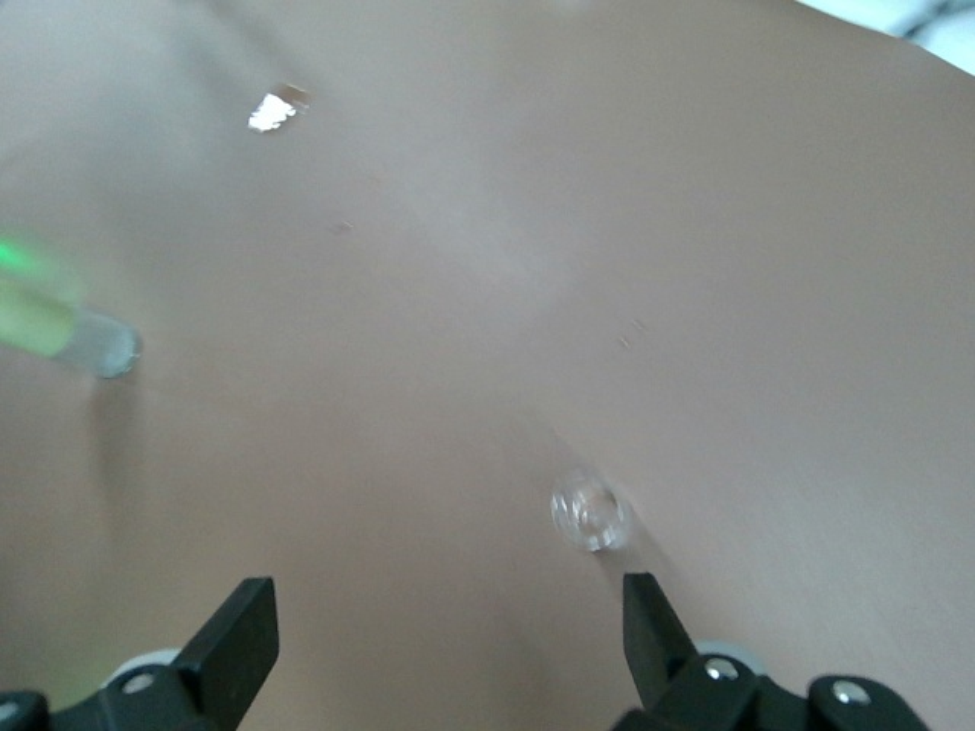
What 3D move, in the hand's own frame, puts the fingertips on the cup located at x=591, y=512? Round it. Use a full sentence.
Using the gripper's own axes, the move from the fingertips to the cup located at x=591, y=512 is 0.09 m right, 0.09 m down and 0.30 m forward.

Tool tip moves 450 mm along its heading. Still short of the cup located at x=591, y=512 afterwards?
Nope.

